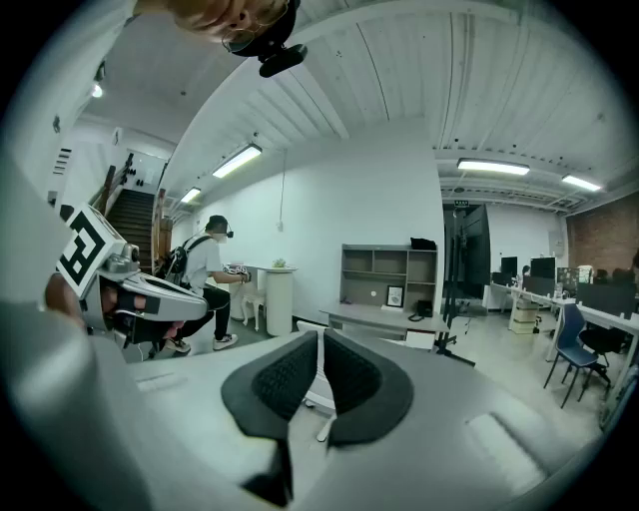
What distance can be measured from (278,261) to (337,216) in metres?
0.849

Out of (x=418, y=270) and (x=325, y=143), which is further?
(x=325, y=143)

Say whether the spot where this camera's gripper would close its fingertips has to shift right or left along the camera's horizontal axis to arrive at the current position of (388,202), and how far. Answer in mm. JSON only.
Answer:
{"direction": "right", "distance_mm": 714}

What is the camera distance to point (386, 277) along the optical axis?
4.552ft

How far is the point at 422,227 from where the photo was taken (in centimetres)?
124.1

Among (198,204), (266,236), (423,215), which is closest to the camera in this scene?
(423,215)

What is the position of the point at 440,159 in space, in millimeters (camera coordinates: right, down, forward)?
(1975, -1571, 1796)

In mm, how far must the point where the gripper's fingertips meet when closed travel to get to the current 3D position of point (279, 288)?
1491

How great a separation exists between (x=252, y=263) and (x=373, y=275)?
191.1 cm

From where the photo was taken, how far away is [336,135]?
1712mm

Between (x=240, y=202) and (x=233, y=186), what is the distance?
24.11 inches

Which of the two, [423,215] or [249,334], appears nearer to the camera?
[423,215]

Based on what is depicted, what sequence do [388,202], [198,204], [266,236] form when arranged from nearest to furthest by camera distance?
[388,202] → [266,236] → [198,204]

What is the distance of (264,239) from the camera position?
7.442 ft

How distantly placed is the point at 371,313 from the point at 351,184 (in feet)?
4.481

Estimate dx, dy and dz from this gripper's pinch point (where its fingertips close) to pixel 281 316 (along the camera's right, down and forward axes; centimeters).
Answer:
(-39.3, 59.5, 141.0)

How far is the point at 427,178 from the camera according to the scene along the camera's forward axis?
1204 millimetres

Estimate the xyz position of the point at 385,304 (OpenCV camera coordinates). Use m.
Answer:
(0.656, 0.478, 1.367)

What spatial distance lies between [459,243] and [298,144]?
258.1 centimetres

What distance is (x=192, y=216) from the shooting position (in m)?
4.288

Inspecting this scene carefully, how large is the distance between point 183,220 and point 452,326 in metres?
8.218

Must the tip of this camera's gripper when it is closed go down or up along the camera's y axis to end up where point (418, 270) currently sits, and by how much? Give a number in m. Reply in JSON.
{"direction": "down", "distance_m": 0.085}

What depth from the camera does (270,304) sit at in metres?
1.515

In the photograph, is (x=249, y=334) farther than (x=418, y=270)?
Yes

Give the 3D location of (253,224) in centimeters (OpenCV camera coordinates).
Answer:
(-112.0, -54.7, 243.0)

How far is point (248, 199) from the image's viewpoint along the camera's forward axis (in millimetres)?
2556

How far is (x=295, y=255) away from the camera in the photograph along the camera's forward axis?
195.1cm
